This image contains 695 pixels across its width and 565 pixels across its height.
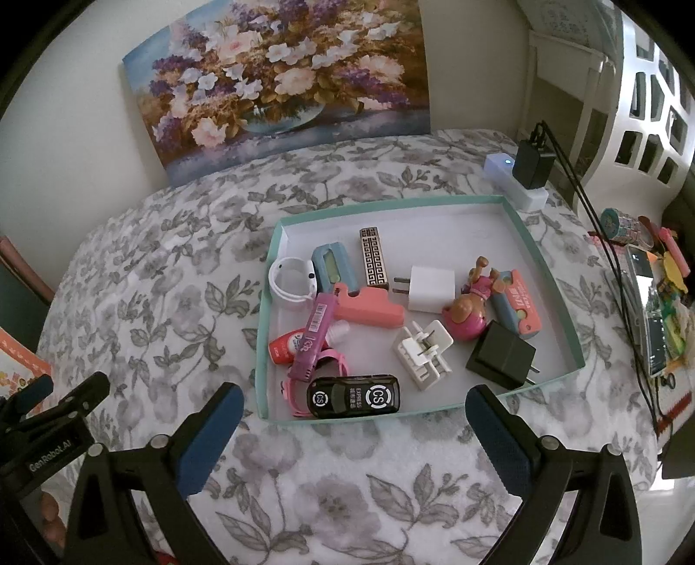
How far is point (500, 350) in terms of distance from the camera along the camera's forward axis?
0.189 metres

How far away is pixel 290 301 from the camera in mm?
240

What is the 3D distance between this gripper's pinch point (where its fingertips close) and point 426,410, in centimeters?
8.7

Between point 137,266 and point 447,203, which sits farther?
point 137,266

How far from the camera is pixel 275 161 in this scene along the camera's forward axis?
44.5cm

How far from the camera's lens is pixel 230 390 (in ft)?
0.314

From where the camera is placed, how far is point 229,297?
0.959ft

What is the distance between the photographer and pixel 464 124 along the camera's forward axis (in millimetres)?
458

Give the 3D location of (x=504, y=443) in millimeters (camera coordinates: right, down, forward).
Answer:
(51, 46, 70)

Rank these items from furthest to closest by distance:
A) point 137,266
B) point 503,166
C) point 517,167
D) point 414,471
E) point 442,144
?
point 442,144
point 137,266
point 503,166
point 517,167
point 414,471

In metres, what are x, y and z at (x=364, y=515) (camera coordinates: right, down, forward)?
(0.010, 0.167, 0.166)

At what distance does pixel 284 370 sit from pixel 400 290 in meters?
0.131

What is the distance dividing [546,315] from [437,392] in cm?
14.5

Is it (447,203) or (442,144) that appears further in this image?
(442,144)

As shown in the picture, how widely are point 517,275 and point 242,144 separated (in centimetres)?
52.8

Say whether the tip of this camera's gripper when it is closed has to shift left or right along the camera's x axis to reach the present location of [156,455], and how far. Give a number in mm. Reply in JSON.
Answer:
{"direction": "left", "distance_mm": 60}

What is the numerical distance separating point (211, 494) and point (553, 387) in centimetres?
33.9

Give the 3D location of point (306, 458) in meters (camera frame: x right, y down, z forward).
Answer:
(-0.038, 0.128, 0.197)

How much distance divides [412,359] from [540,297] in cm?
17.4

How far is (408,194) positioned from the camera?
0.338 metres

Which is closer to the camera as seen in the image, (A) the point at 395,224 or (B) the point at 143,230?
(A) the point at 395,224

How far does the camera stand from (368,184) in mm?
358

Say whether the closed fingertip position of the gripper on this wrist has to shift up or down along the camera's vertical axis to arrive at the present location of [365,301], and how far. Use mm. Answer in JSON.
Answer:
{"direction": "up", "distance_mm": 40}

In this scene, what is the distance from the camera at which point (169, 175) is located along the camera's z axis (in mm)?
458

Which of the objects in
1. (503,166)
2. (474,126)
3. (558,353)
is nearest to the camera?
(558,353)

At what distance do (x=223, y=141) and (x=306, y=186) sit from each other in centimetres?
24.9

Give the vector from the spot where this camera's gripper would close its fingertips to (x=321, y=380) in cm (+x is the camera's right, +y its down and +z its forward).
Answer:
(-2.4, 2.0, 6.9)
